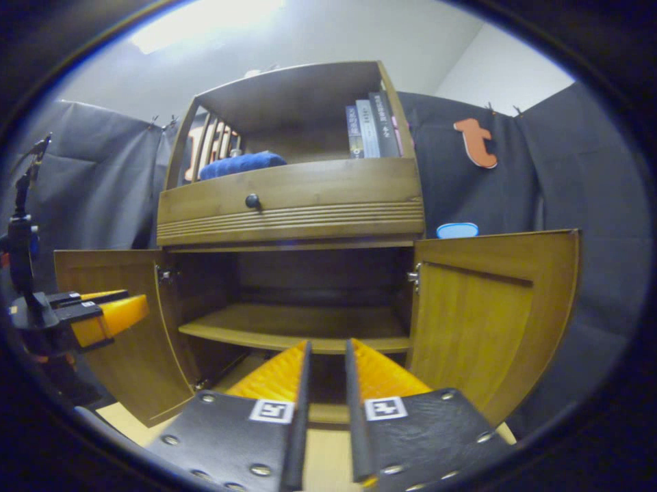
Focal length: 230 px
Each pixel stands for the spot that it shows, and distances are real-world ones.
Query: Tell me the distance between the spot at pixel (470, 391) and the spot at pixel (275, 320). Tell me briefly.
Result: Roughly 42.4 centimeters.
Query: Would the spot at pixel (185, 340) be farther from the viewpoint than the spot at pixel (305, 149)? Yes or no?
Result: no
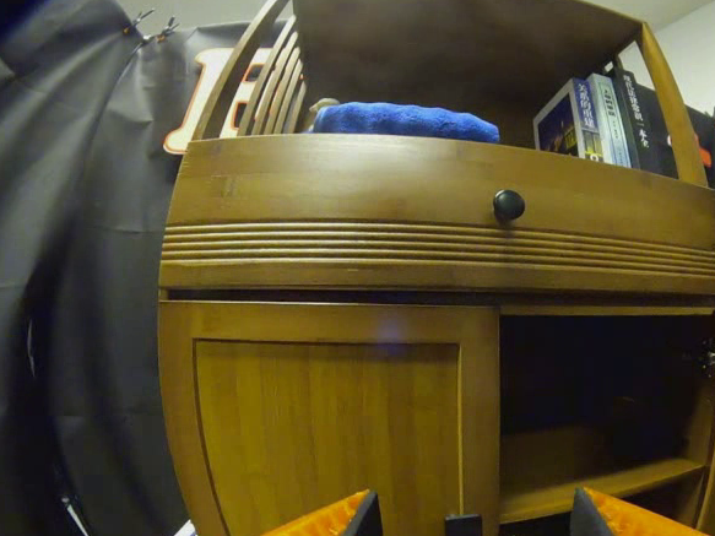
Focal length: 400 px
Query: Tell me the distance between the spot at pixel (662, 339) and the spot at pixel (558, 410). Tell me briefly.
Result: Roughly 25.7 centimeters.
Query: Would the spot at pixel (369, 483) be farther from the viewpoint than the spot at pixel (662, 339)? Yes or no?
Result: no
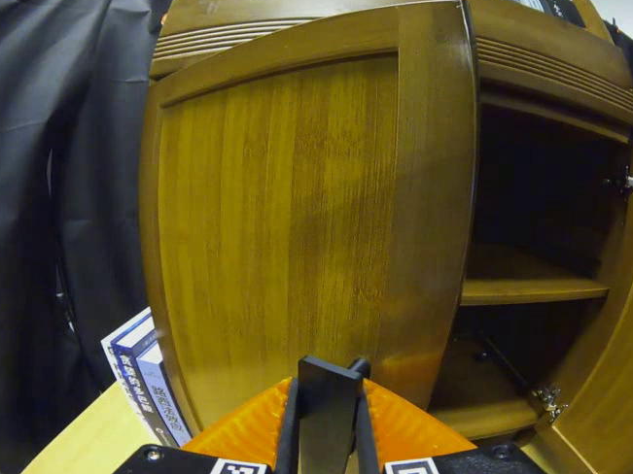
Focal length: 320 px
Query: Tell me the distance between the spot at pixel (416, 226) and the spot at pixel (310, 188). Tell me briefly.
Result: Roughly 5.8 centimeters.
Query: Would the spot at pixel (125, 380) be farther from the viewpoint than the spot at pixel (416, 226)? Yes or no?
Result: yes
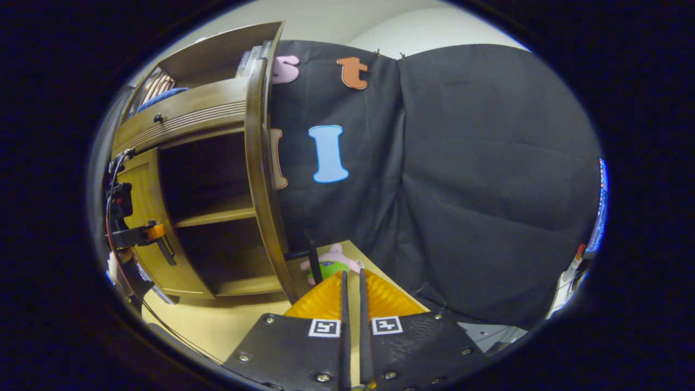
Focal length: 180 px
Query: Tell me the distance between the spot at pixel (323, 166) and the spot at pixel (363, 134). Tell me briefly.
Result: Roughly 28.6 centimeters.
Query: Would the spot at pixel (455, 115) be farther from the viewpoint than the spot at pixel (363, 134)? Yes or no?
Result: no
